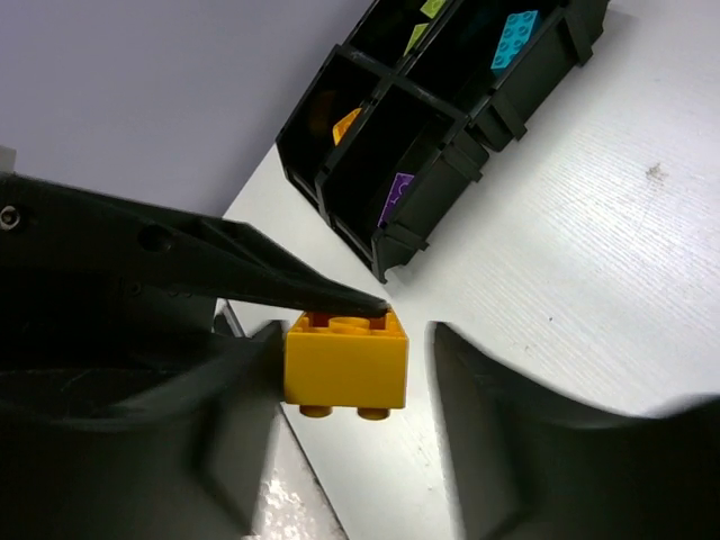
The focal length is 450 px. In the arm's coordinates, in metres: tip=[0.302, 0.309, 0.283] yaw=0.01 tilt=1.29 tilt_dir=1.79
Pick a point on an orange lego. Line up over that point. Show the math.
Orange lego: at (343, 360)
Where the gripper would land: (356, 330)
Error right in the picture ≈ 0.015 m, ignoring height (the point only appears left of the landing spot because of the viewpoint)
Error up in the picture ≈ -0.015 m
Picture right, in the arm's axes = (cos(yaw), sin(yaw)) = (cos(0.01), sin(0.01)) = (1.000, 0.010)
Picture up, in the arm's axes = (-sin(yaw), cos(yaw)) = (-0.010, 1.000)
Move = error right × picture right + error up × picture up = 0.015 × (1.000, 0.010) + (-0.015) × (-0.010, 1.000) = (0.015, -0.015) m
New position = tip + move = (0.302, 0.309) + (0.015, -0.015) = (0.317, 0.294) m
Length of the move = √(0.015² + (-0.015)²) = 0.021 m
Lined up before moving (within 0.02 m)? 0.021 ≥ 0.02, so no
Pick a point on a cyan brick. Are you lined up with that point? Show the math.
Cyan brick: at (521, 25)
Where the gripper would land: (356, 330)
Error right in the picture ≈ 0.026 m
Error up in the picture ≈ 0.355 m
Picture right, in the arm's axes = (cos(yaw), sin(yaw)) = (cos(0.01), sin(0.01)) = (1.000, 0.010)
Picture up, in the arm's axes = (-sin(yaw), cos(yaw)) = (-0.010, 1.000)
Move = error right × picture right + error up × picture up = 0.026 × (1.000, 0.010) + 0.355 × (-0.010, 1.000) = (0.022, 0.355) m
New position = tip + move = (0.302, 0.309) + (0.022, 0.355) = (0.324, 0.664) m
Length of the move = √(0.022² + 0.355²) = 0.356 m
Lined up (within 0.02 m)? 0.356 ≥ 0.02, so no
